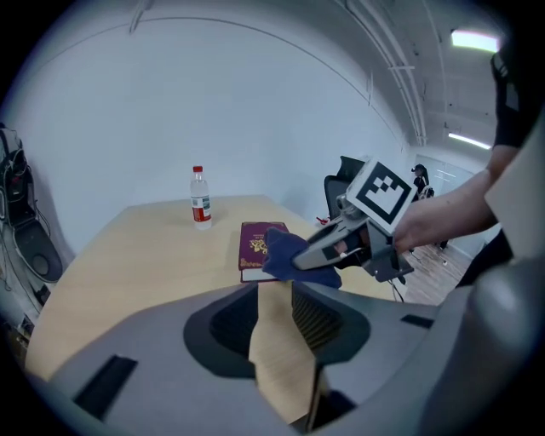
[request] Tell me: the book at (x=253, y=248) or the cloth at (x=289, y=255), which is nearer the camera?
[reply] the cloth
[request] Tell me: the spot at (x=282, y=120) or the spot at (x=213, y=238), which is nearer the camera?
[reply] the spot at (x=213, y=238)
[request] Tell me: the spot at (x=333, y=238) or the spot at (x=169, y=243), which is nearer the camera?
[reply] the spot at (x=333, y=238)
[request] Tell me: the spot at (x=183, y=232) or the spot at (x=352, y=152), which is nearer the camera?
[reply] the spot at (x=183, y=232)
[request] For this image, determine the depth of the spot at (x=196, y=180).
[reply] Its depth is about 38.7 centimeters.
[request] Estimate the true distance between the cloth at (x=289, y=255) and the spot at (x=213, y=238).
[reply] roughly 31.8 centimeters
